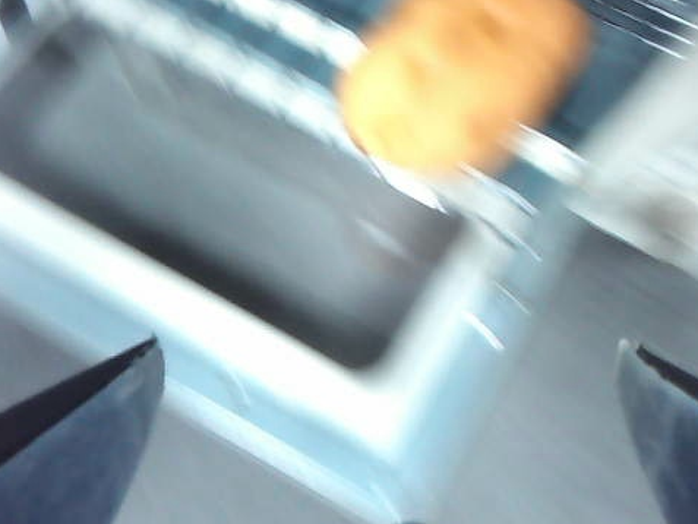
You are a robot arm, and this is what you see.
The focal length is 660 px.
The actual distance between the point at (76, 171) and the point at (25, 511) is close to 28.4 cm.
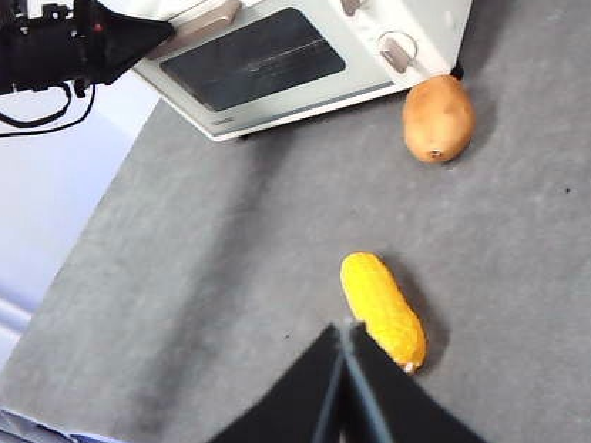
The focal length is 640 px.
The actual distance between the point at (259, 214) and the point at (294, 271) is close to 11.7 cm.
